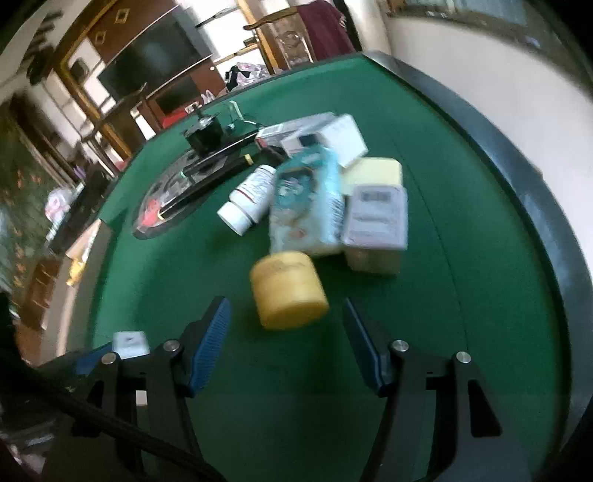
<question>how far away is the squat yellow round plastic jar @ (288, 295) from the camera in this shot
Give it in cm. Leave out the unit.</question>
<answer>11.3</answer>
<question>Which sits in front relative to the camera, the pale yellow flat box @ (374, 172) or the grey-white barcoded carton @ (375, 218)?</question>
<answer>grey-white barcoded carton</answer>
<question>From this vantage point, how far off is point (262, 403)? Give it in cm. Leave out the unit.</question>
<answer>11.7</answer>
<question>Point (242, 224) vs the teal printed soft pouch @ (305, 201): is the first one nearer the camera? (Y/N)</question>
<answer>N</answer>
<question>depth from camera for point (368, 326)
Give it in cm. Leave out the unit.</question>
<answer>8.2</answer>
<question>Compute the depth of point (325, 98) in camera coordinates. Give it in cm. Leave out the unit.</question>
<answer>31.6</answer>
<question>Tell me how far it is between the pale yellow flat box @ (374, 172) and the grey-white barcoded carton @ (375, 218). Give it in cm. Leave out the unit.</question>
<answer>5.5</answer>
